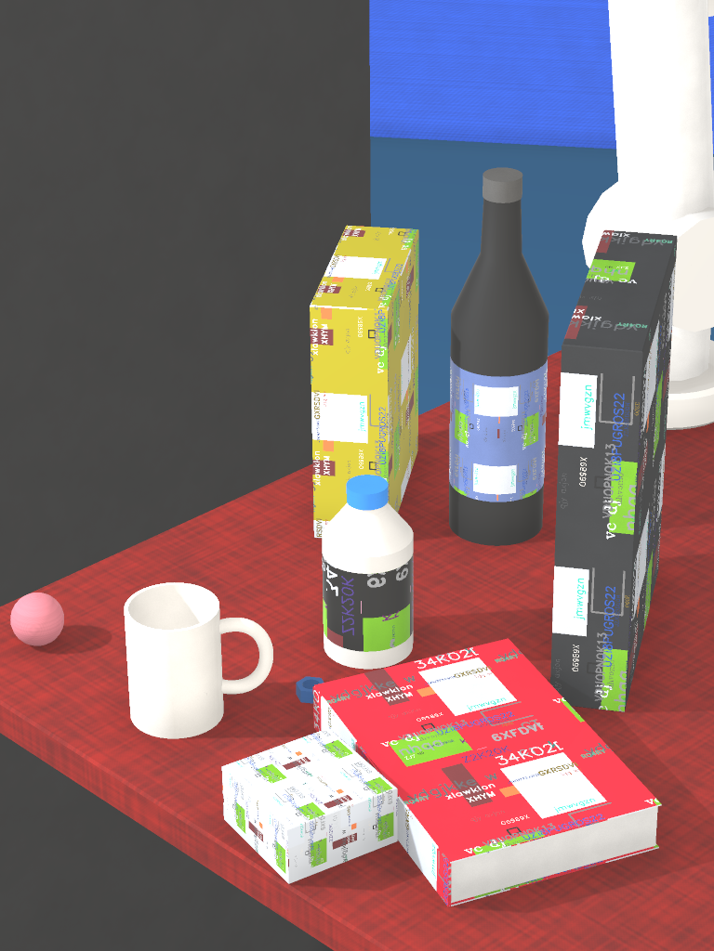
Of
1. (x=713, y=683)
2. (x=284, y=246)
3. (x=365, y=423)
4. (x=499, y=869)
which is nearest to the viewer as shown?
(x=499, y=869)

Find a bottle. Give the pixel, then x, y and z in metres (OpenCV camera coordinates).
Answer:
[367,579], at (0.008, 0.075, 1.787)

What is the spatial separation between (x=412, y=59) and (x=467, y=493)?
3405 millimetres

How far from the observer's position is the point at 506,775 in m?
1.641

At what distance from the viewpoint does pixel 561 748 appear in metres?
1.669

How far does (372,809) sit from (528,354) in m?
0.447

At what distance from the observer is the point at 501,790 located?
1626 millimetres

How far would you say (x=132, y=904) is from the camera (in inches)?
103.95

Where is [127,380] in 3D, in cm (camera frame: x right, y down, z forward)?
(-21.9, -9.1, 237.5)

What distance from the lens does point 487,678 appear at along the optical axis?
5.726 ft

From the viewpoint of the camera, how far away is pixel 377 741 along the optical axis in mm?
1677

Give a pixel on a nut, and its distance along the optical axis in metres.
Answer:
(307, 688), 1.795 metres

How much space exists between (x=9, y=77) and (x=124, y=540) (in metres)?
0.508

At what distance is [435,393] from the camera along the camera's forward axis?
4.245 m

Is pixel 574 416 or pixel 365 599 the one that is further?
pixel 365 599

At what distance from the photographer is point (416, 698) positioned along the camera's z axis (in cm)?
172.3

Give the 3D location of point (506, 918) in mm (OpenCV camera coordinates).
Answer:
(94, 279, 1565)

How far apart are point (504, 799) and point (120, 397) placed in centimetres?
87.2
